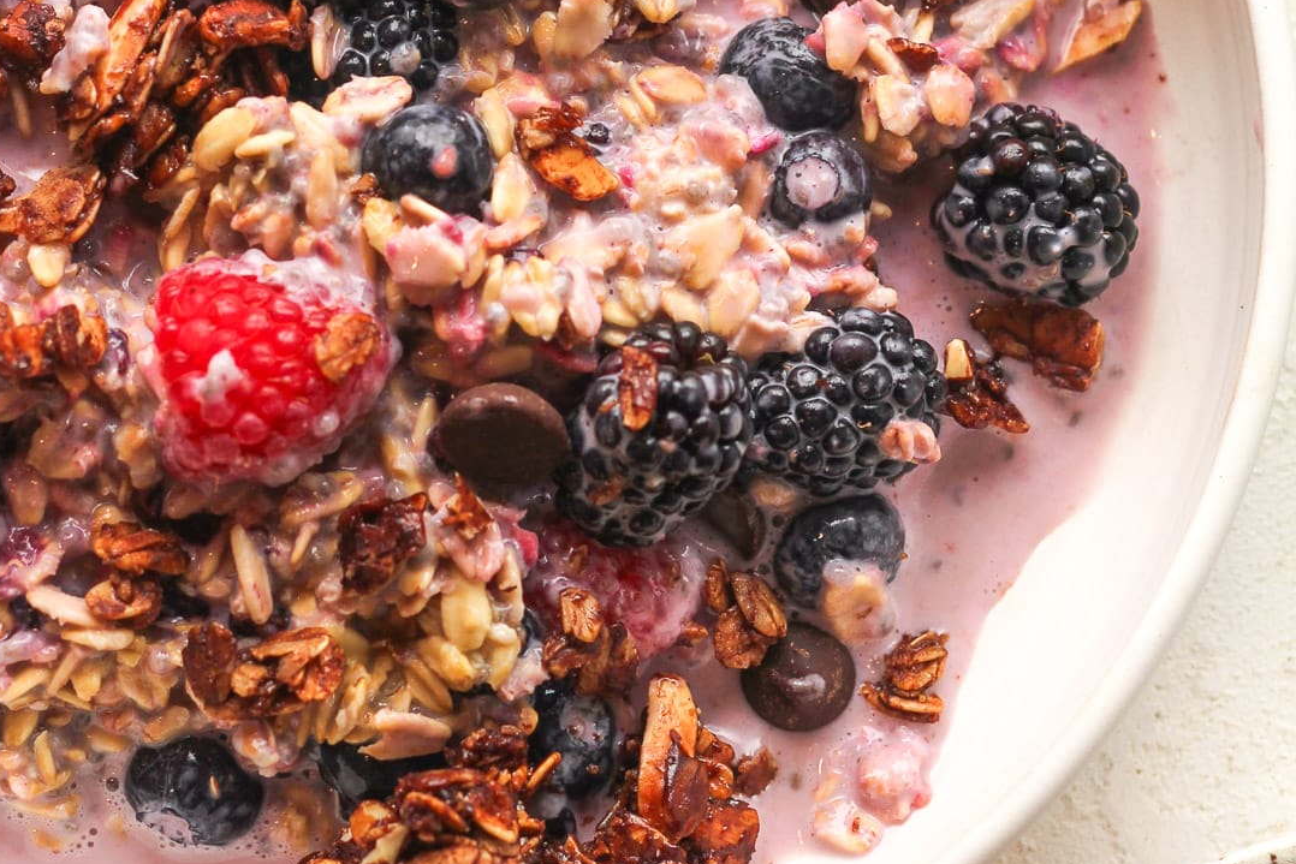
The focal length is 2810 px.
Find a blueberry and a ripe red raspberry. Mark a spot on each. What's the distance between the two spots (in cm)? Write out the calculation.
Blueberry: at (194, 791), depth ≈ 28.0 cm
Ripe red raspberry: at (259, 371), depth ≈ 26.2 cm
Offset across the image ≈ 4.4 cm
Depth offset = 28.0 - 26.2 = 1.8 cm
Straight-line distance = √(offset across the image² + depth offset²) = √(4.4² + 1.8²) = 4.8 cm
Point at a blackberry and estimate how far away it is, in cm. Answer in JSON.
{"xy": [657, 434], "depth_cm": 26.8}
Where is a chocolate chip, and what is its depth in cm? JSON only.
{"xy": [503, 438], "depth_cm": 27.1}
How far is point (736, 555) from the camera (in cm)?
29.1
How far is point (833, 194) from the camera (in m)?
0.286
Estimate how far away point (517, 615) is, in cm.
27.4
